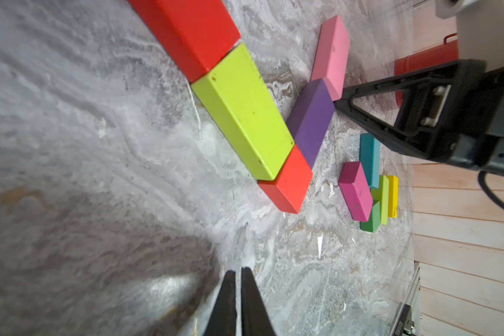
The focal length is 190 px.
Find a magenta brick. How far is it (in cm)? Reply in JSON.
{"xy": [352, 182], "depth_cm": 18.4}
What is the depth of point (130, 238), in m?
0.072
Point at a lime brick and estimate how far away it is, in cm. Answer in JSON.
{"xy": [231, 90], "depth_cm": 8.6}
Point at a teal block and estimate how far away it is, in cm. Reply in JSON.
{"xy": [370, 146], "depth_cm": 22.7}
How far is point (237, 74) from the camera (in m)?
0.088
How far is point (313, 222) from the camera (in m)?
0.162
